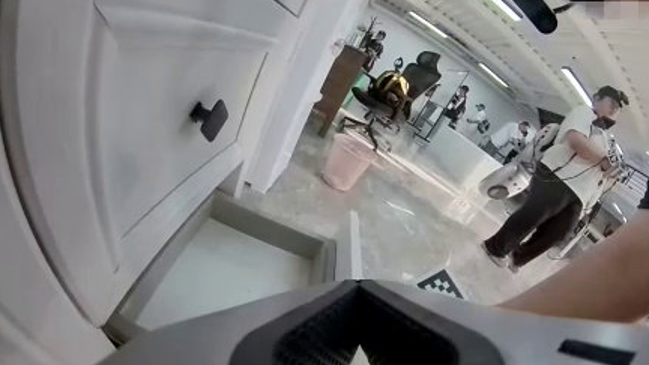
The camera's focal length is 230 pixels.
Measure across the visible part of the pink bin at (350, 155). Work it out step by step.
True size ~ 32.7 cm
Edge pixels: (333, 187), (357, 140)
Size in the image = sqrt((357 - 333)**2 + (187 - 140)**2) = 53 px
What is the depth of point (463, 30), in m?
4.889
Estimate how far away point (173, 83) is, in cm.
11.3
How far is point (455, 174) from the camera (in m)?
3.586
